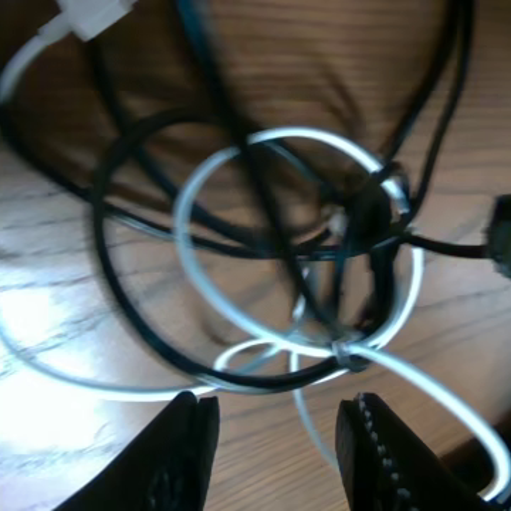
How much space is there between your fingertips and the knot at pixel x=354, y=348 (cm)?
Distance is 11.1 centimetres.

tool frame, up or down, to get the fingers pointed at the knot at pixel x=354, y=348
Move the gripper down.

